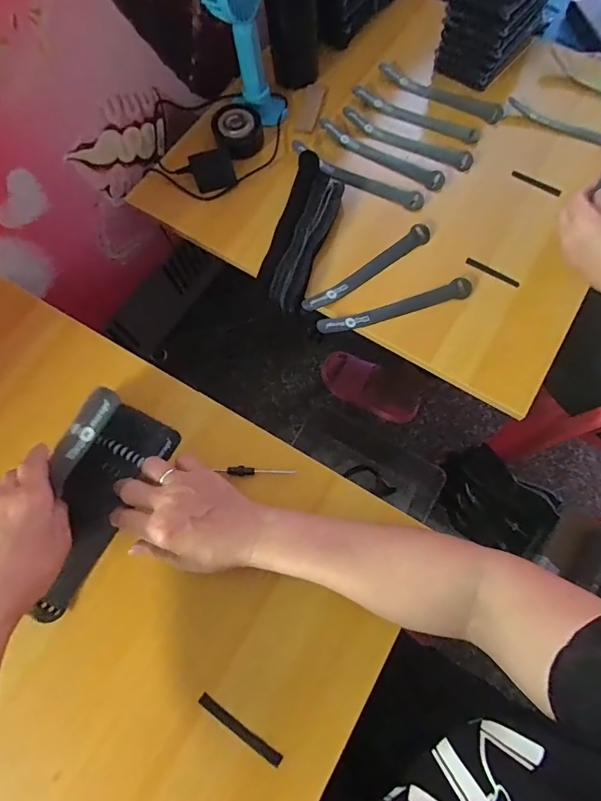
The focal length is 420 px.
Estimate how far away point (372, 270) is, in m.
0.529
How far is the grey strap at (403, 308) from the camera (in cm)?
51.8
